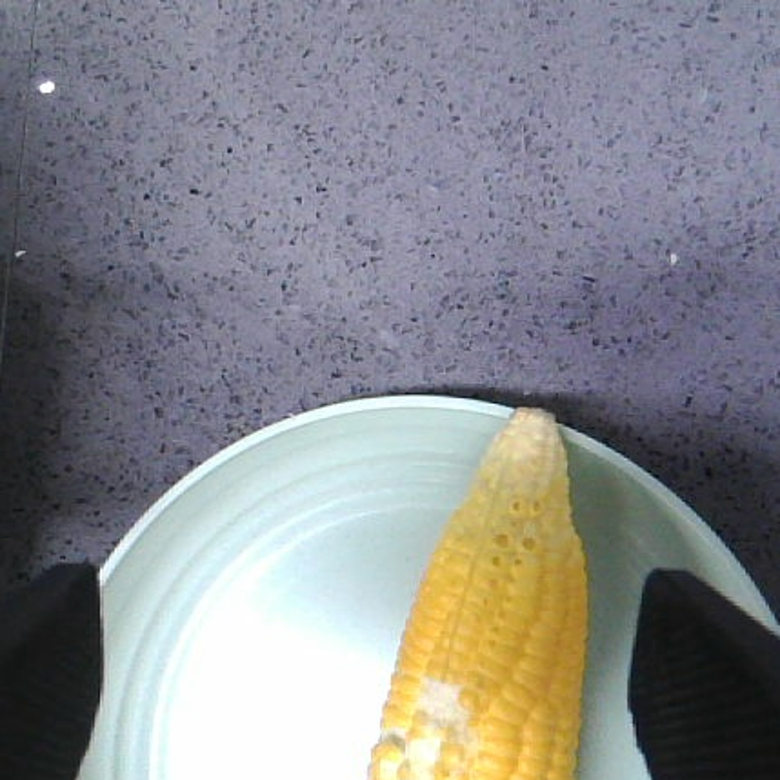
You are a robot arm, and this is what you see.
The sideways correction needed to align the end effector with the corn is 0.8 inches right.
The arm's lateral step to align the jaws with the green plate is 1.2 inches left.
Only counting the approach direction, the green plate is forward of the fingertip plane by 4.3 inches.
In the wrist camera frame, the gripper points at the corn by going down.
In the pointing direction, the distance still to close between the jaws and the corn is 1.7 inches.
